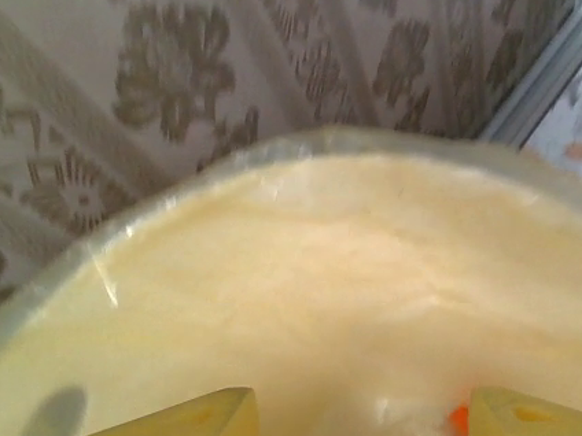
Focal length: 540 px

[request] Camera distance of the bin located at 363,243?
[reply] about 21.9 cm
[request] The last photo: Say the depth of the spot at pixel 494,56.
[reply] about 50.0 cm
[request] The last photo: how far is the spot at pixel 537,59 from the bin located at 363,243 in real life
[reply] about 48.1 cm
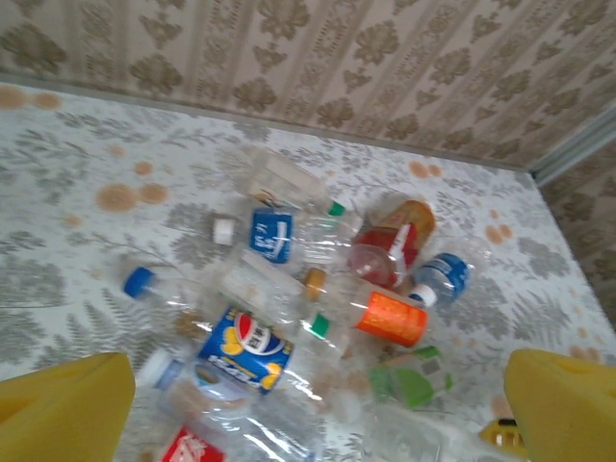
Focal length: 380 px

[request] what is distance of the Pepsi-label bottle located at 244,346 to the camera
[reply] about 34.9 cm
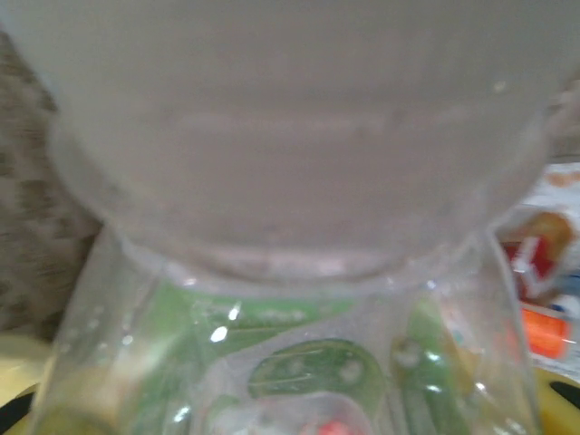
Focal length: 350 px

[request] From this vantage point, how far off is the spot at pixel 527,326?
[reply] about 42.2 cm
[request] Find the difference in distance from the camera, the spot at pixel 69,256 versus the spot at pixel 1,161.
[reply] about 11.1 cm
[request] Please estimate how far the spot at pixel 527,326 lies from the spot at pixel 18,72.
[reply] about 73.8 cm
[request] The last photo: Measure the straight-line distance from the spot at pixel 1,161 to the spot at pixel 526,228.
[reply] about 71.8 cm
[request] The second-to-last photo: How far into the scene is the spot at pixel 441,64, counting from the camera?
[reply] about 58.3 cm
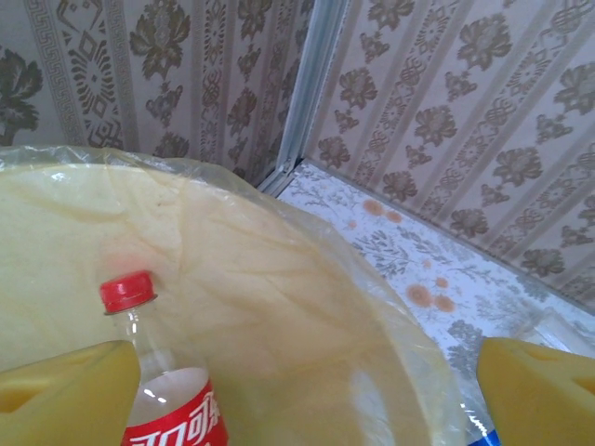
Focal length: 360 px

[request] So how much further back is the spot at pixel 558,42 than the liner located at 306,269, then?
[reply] about 26.7 cm
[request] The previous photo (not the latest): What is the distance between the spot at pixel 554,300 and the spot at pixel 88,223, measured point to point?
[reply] about 72.1 cm
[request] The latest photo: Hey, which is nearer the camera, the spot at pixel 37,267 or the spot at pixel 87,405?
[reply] the spot at pixel 87,405
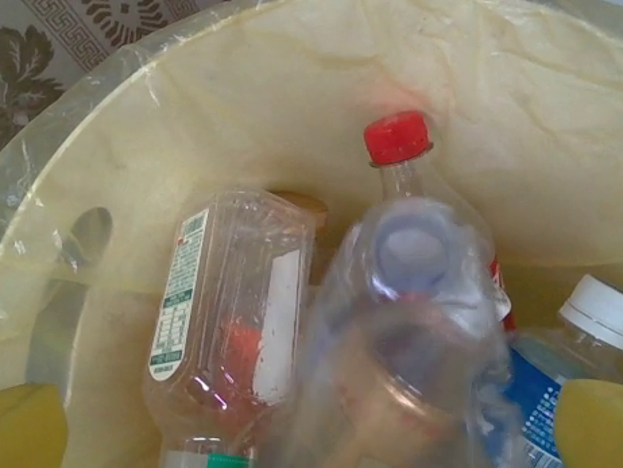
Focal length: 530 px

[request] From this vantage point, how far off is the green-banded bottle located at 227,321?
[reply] about 23.5 cm
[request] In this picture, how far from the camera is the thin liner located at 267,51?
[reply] about 21.7 cm
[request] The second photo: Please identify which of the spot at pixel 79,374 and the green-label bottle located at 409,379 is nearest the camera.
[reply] the spot at pixel 79,374
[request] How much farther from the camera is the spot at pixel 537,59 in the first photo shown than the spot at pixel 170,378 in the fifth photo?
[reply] 36.2 cm
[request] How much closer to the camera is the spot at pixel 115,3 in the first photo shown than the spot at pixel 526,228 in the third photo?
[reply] 29.5 cm
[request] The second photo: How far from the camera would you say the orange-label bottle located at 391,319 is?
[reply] about 43.3 cm
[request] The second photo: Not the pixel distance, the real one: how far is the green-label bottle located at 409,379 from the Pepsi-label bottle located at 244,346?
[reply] about 18.3 cm
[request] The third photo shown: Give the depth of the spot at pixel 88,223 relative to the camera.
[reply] about 60.5 cm
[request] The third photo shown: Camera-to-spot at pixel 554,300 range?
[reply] about 46.5 cm
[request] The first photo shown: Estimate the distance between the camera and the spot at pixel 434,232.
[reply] about 20.0 cm
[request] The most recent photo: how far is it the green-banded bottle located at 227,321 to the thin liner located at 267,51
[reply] about 11.8 cm
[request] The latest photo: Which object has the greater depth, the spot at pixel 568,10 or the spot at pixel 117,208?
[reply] the spot at pixel 117,208
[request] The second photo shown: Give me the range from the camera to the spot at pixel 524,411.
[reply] about 8.7 cm
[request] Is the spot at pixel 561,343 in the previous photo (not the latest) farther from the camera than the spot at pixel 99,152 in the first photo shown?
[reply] yes
